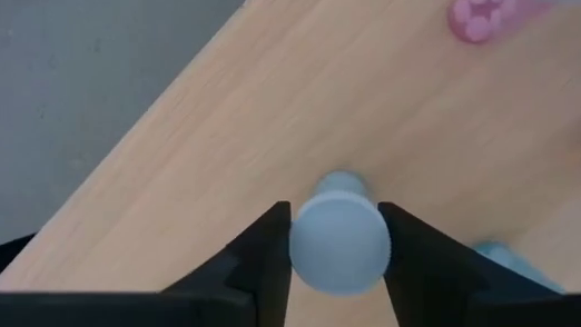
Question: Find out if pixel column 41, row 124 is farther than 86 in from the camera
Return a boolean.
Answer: false

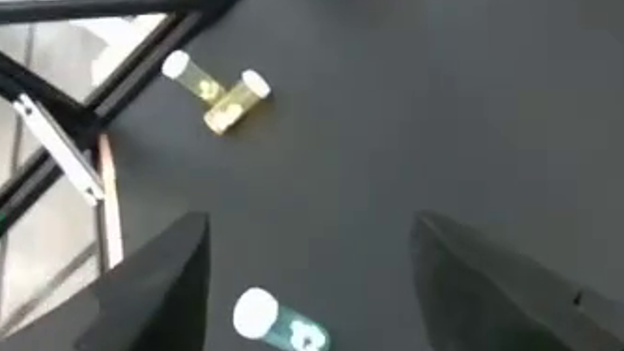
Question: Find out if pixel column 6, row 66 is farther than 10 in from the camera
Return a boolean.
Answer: true

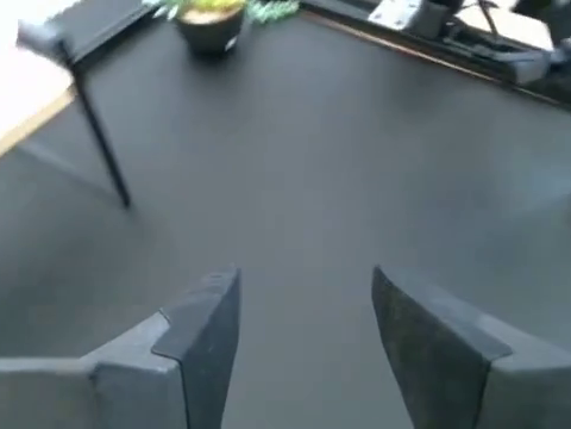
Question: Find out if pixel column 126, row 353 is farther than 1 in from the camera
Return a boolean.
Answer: true

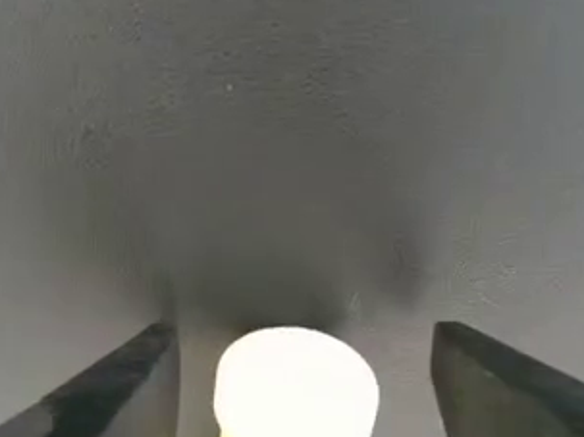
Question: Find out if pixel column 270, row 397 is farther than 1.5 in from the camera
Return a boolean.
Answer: true

